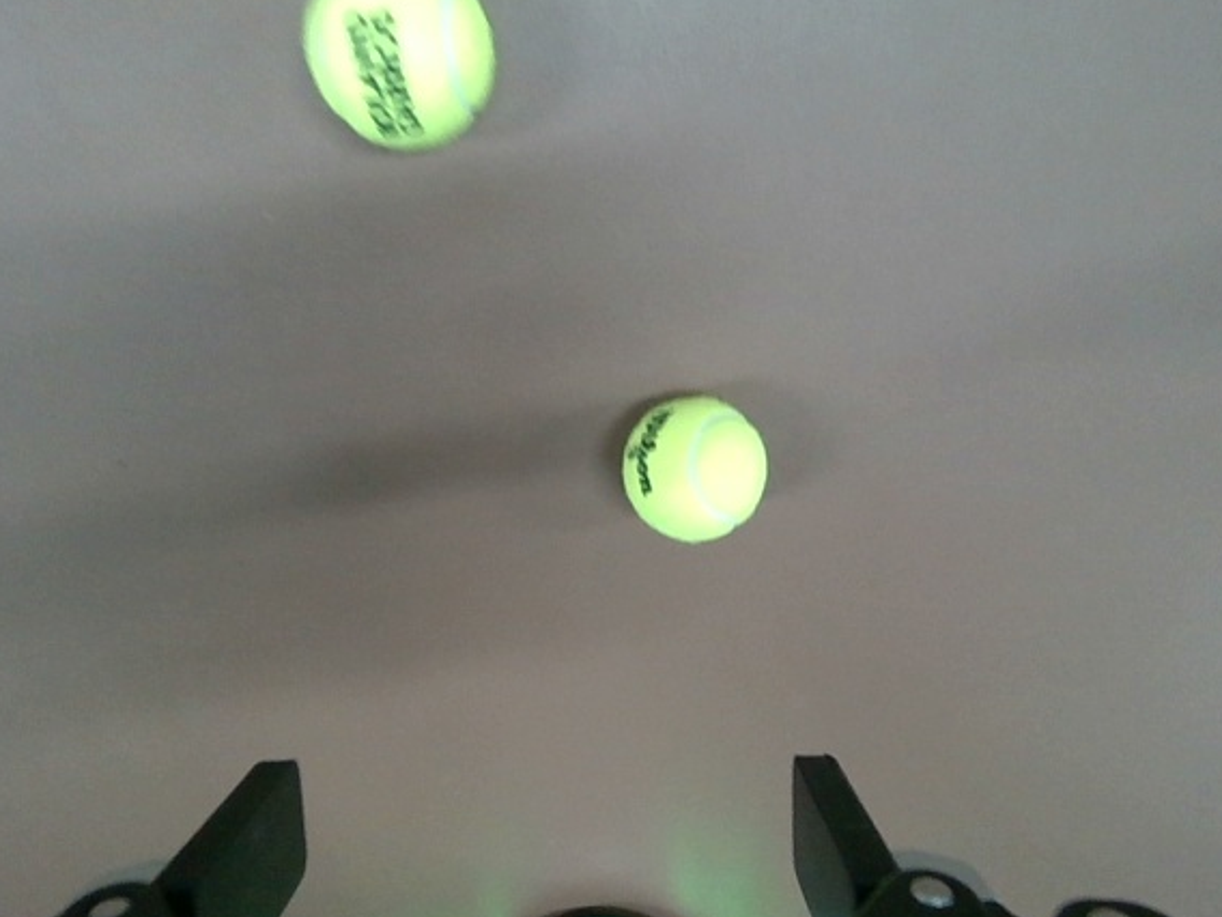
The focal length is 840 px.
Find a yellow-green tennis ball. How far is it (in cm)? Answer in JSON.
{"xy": [394, 35], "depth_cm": 29.1}
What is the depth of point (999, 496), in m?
0.45
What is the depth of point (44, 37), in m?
0.34
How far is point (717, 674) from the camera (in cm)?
49.6
